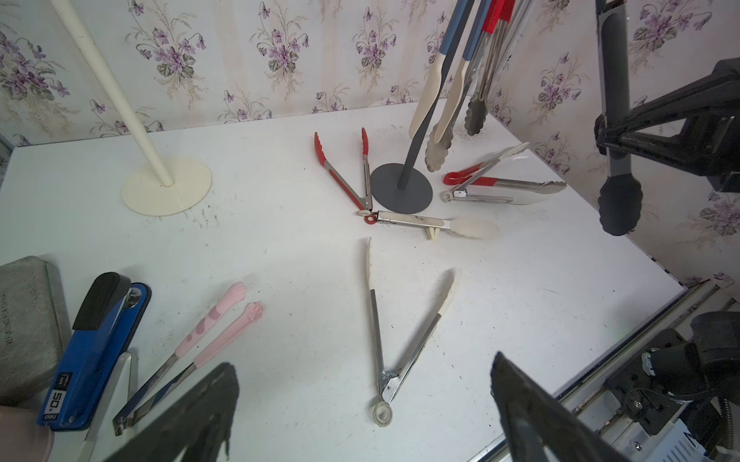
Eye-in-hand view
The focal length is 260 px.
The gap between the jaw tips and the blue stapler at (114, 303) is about 14.6 inches.
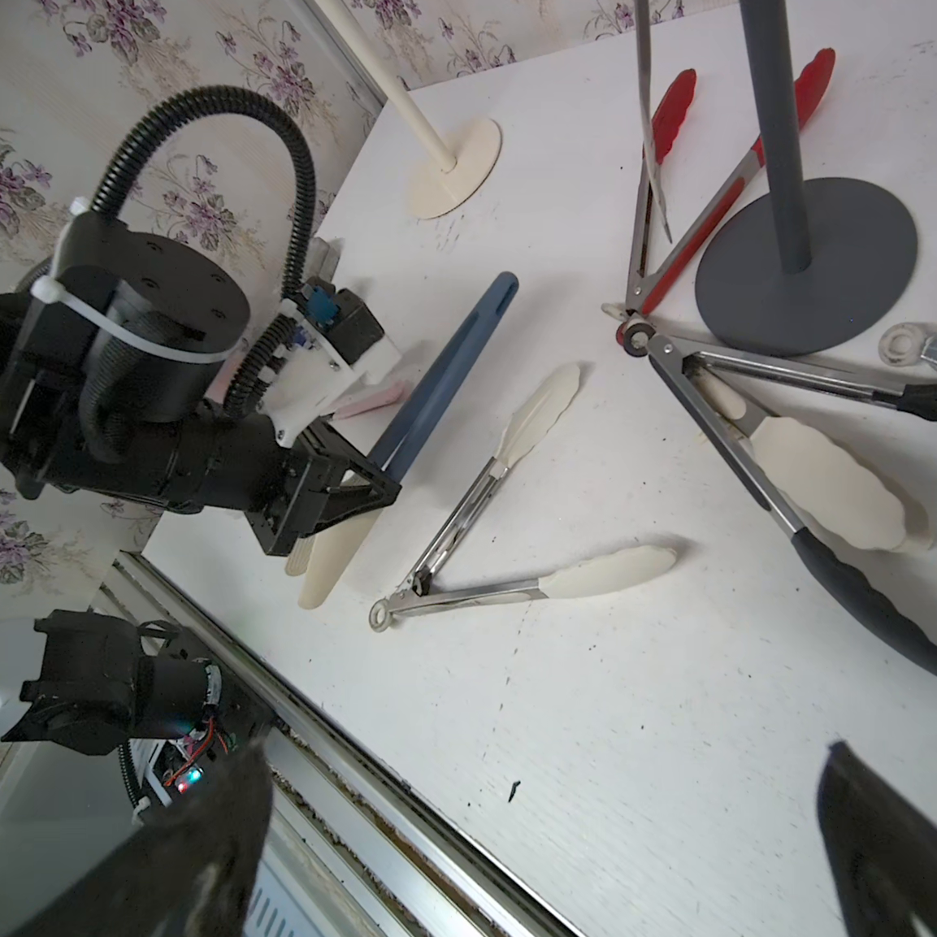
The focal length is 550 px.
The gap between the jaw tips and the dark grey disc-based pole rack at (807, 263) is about 15.1 inches.
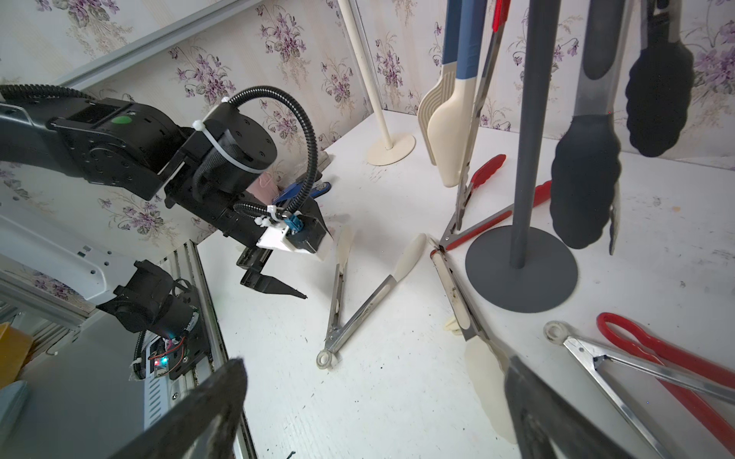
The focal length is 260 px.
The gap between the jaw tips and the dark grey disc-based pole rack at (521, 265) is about 13.4 inches.
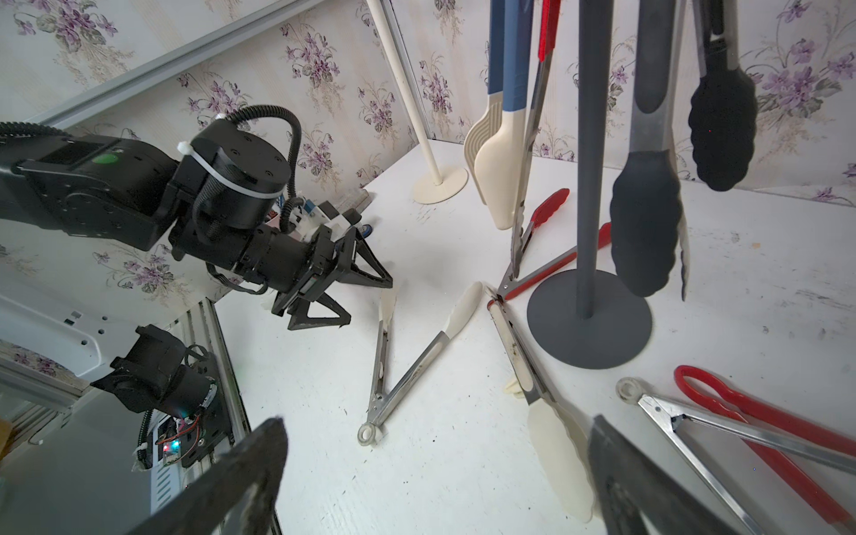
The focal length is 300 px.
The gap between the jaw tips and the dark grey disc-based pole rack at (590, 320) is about 13.5 inches.
